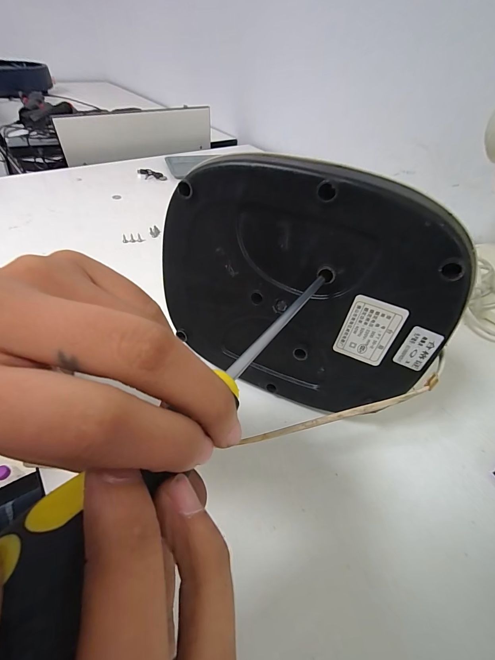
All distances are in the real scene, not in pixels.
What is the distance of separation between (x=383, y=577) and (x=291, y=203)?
0.25 m

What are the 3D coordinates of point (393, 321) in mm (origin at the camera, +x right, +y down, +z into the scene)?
(99, -6, 201)

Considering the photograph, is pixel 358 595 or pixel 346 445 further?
pixel 346 445

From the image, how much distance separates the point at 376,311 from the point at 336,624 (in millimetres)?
195

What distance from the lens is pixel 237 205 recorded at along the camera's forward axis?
0.20m

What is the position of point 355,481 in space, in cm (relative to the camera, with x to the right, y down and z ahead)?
(8.6, 12.2, 23.8)

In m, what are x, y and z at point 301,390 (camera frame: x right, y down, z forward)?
(0.048, 0.054, 0.265)

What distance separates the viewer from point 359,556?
204 millimetres

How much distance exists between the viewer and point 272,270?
21.9 centimetres

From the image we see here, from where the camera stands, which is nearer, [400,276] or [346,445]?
[400,276]

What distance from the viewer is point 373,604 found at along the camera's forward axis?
0.614ft

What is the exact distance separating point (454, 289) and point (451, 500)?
0.565 feet

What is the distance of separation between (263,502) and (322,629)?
7.4cm

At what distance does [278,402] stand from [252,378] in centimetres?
3.4

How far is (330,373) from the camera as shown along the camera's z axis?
244 mm

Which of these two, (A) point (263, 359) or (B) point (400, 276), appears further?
(A) point (263, 359)

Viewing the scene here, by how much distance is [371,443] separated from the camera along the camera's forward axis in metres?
0.26

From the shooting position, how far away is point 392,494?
0.765ft

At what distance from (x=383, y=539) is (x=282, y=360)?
147 millimetres

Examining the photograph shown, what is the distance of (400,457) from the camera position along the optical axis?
25.4 centimetres

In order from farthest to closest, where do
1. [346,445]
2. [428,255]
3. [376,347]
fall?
[346,445], [376,347], [428,255]

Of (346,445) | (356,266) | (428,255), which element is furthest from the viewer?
(346,445)

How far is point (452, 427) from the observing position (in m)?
0.28
